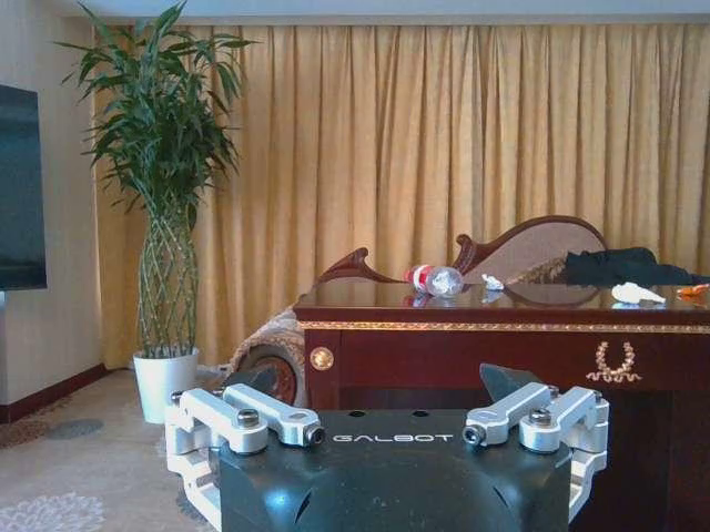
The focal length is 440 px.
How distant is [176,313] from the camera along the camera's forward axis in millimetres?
2298

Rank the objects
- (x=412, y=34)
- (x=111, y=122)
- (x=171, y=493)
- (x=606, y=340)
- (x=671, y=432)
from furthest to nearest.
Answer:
1. (x=412, y=34)
2. (x=111, y=122)
3. (x=171, y=493)
4. (x=671, y=432)
5. (x=606, y=340)

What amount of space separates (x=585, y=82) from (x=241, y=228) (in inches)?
95.92

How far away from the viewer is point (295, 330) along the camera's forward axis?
1.564 m

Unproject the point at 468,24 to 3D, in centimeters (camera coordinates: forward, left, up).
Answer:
(277.8, -69.5, 158.9)

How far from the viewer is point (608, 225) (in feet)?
9.374

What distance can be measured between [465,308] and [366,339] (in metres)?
0.186

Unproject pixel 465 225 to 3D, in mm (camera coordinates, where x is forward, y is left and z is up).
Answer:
(2809, -677, 299)

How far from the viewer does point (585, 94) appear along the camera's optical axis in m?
2.827

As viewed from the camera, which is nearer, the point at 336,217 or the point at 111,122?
the point at 111,122

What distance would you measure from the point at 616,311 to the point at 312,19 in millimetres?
2656

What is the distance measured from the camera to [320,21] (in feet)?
8.973

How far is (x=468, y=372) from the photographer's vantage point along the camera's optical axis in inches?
31.49

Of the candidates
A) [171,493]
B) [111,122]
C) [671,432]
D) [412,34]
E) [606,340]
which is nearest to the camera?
[606,340]

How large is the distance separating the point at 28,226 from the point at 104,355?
1.176 m

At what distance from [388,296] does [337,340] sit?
0.574ft

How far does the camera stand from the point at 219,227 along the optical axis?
2.853 metres

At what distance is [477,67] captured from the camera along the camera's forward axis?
280.7cm

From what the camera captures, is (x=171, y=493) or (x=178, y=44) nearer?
(x=171, y=493)

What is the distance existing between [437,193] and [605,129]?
3.866 feet

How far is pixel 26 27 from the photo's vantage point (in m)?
2.296

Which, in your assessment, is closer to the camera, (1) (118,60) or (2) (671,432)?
(2) (671,432)

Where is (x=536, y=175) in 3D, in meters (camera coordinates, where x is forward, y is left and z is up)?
(2.875, -1.164, 0.638)
